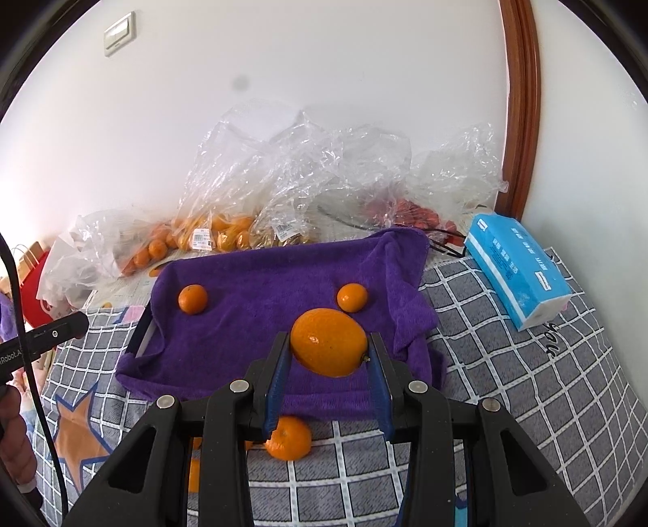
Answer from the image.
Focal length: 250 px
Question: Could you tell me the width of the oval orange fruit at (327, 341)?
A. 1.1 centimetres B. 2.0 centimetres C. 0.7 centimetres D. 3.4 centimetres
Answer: D.

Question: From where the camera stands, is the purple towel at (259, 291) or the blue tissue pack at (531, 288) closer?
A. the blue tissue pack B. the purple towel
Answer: A.

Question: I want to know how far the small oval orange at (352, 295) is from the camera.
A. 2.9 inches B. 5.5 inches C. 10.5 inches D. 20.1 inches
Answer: C.

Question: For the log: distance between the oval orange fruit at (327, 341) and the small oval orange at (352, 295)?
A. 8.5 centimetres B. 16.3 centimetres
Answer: B.

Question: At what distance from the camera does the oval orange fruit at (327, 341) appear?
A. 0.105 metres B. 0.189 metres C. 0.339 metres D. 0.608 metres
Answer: A.

